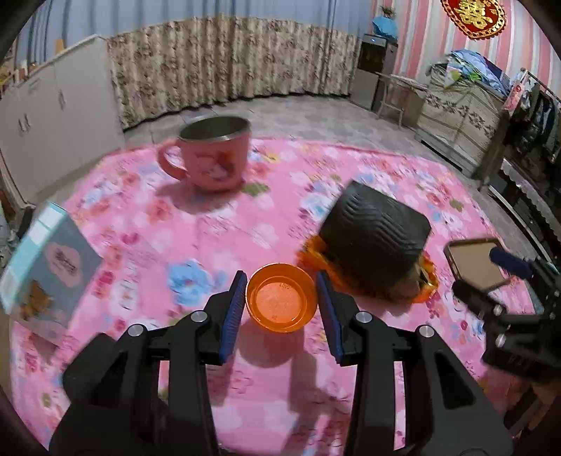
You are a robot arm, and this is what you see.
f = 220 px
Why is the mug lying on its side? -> The mug isn't lying on its side; it is standing upright.
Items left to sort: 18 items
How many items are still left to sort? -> 18 items
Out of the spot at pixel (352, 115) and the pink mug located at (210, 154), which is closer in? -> pink mug located at (210, 154)
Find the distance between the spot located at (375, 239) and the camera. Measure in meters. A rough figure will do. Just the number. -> 0.14
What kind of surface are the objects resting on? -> They are resting on a wide, flat surface covered in pink floral fabric.
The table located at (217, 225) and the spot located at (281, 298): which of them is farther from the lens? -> table
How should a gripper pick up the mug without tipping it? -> Grip it gently by the handle or around its sides and lift it straight up, keeping it level.
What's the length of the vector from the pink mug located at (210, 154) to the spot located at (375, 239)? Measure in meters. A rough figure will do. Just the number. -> 0.16
